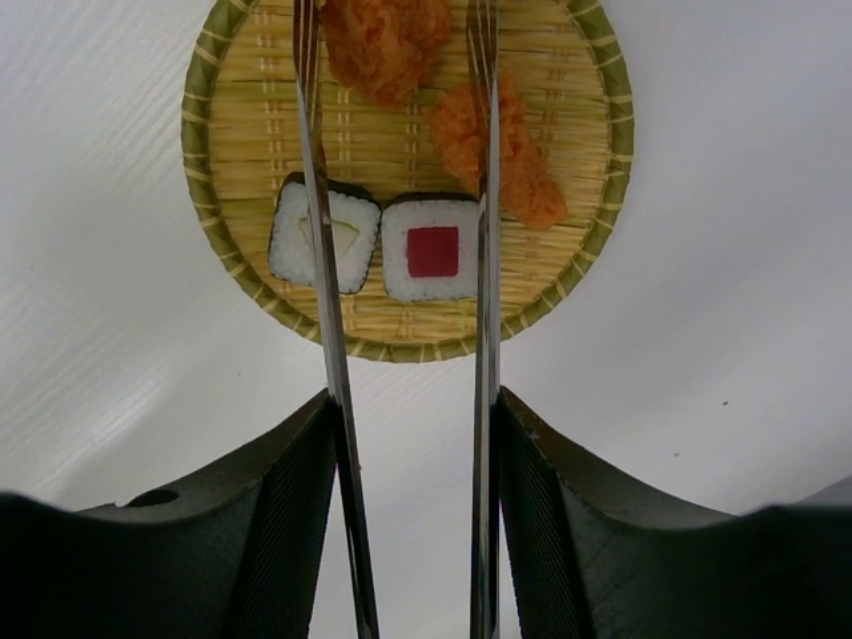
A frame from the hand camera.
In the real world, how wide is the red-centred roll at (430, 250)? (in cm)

3.8 centimeters

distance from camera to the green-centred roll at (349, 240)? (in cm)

20.9 centimeters

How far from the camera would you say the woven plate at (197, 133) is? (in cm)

19.6 centimeters

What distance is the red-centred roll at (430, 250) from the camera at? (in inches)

8.4 inches

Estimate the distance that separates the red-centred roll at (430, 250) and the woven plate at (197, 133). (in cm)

9.9 centimeters

